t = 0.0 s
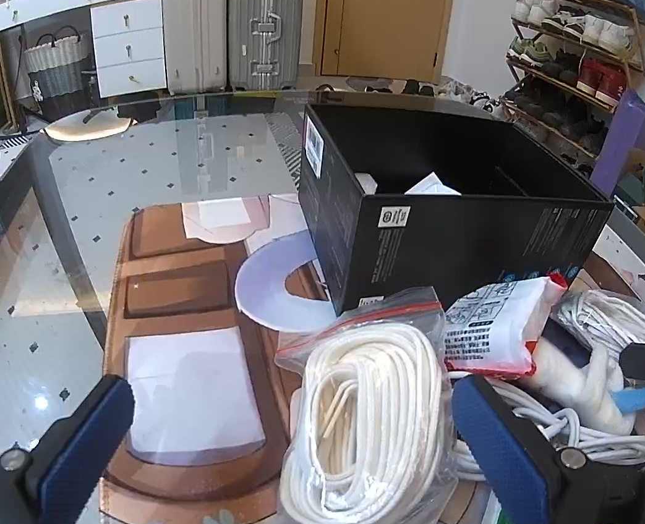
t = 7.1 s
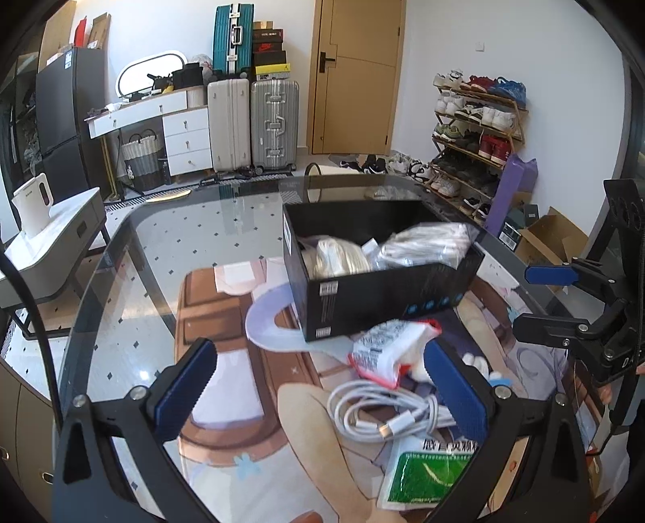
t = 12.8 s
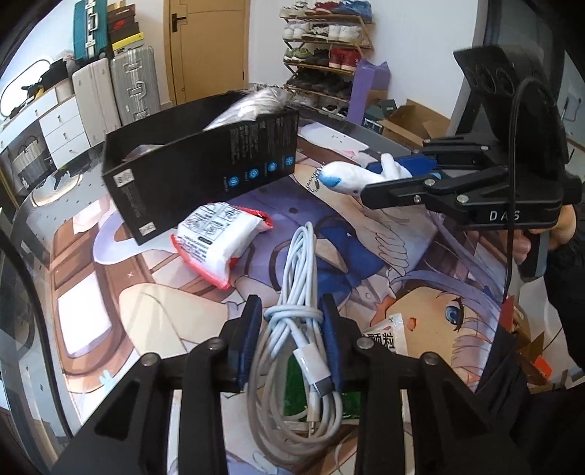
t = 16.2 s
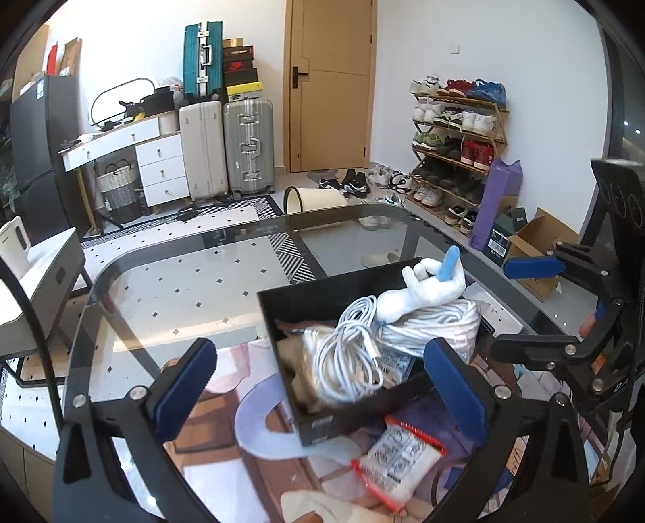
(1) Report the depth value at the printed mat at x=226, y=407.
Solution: It's roughly 186 mm from the lens.
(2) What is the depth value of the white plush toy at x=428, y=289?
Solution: Looks like 185 mm.
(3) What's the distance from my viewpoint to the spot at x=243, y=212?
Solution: About 1529 mm.
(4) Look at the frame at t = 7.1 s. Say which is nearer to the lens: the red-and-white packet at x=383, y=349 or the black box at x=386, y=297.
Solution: Closer: the red-and-white packet
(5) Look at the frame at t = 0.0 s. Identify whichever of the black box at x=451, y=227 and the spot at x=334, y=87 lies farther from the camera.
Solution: The spot at x=334, y=87 sits farther back.
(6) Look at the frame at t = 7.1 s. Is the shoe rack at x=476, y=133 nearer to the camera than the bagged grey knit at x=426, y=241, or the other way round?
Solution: I'd say the bagged grey knit.
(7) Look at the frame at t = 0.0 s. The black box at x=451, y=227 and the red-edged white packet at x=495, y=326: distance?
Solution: Approximately 48 mm.
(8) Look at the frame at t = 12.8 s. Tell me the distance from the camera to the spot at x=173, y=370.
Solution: Close to 64 mm.
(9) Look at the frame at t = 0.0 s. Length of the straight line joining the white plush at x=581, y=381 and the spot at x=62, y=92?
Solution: Looks like 2125 mm.
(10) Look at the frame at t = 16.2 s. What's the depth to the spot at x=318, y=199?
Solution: Roughly 1181 mm from the viewpoint.
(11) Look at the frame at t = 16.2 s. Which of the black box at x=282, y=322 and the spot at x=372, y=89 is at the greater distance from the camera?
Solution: The spot at x=372, y=89 lies farther out.
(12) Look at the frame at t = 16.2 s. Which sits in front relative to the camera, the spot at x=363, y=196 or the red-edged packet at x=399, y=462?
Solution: The red-edged packet at x=399, y=462 is closest.
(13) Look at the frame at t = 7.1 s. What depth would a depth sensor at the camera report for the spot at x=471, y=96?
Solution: It's roughly 1118 mm from the lens.
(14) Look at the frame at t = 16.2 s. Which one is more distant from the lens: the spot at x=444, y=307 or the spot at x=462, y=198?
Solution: I think the spot at x=462, y=198.
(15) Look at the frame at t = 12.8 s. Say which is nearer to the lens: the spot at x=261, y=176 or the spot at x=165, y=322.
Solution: The spot at x=165, y=322, it seems.
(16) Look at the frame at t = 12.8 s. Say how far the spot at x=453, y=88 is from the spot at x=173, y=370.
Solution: Approximately 1646 mm.
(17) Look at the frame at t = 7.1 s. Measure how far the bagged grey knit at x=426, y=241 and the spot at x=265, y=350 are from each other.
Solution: The distance is about 171 mm.
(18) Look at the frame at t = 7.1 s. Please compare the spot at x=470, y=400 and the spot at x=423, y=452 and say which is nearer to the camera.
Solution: The spot at x=470, y=400 sits closer.
